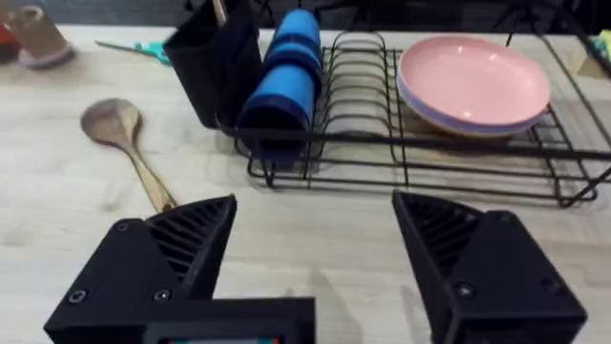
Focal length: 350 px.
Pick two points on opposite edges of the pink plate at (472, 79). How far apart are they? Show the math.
Actual size ≈ 17.6 cm
Opposite edges: (400, 60), (548, 101)
Size in pixels = √((548 − 400)² + (101 − 60)²) = 154 px
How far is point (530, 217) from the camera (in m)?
0.362
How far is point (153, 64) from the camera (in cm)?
56.8
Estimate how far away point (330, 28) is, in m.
2.432
